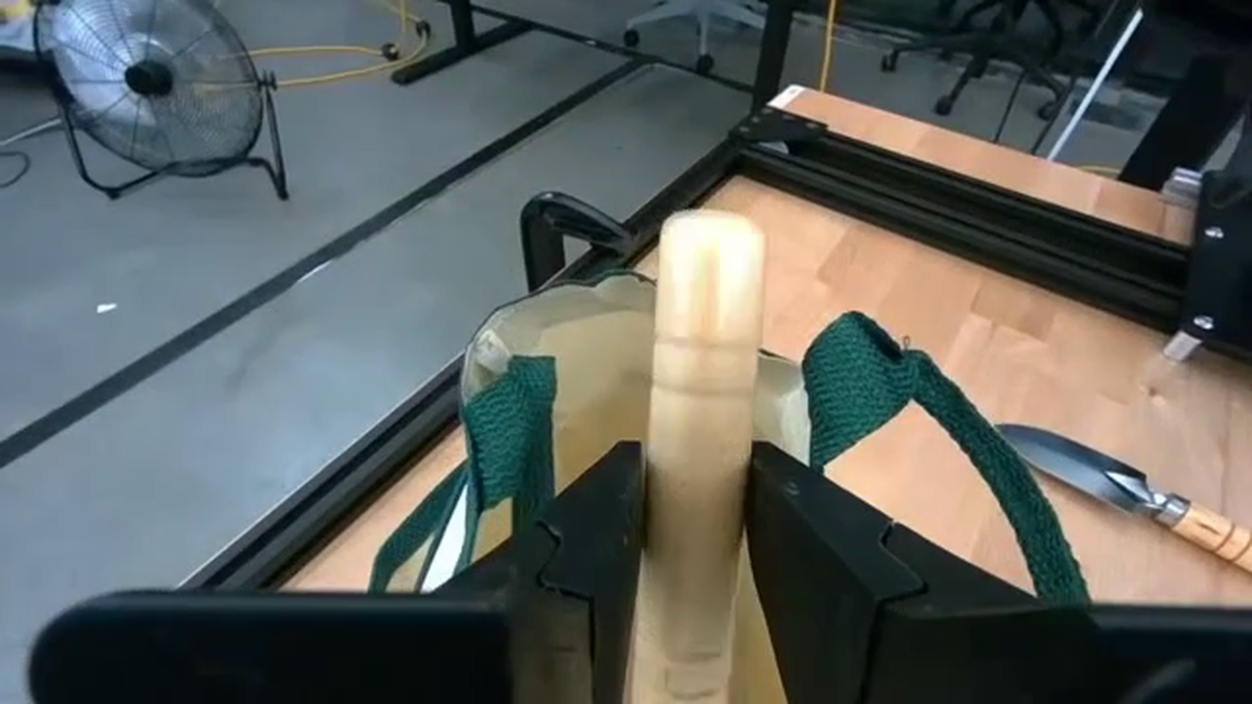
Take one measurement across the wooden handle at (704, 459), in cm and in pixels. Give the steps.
True span ~ 1.5 cm
Endpoints: (647, 455), (745, 462)
Apparent span = sqrt((745 - 647)**2 + (462 - 455)**2) = 98 px
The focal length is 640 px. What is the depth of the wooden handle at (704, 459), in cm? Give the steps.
Distance from the camera = focal length * true span / apparent span = 640 * 1.5 / 98 = 9.8 cm
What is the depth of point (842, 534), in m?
0.071
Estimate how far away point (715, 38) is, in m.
2.770
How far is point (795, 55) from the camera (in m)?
2.455
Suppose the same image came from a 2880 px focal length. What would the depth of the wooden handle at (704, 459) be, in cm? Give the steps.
Distance from the camera = focal length * true span / apparent span = 2880 * 1.5 / 98 = 44.1 cm
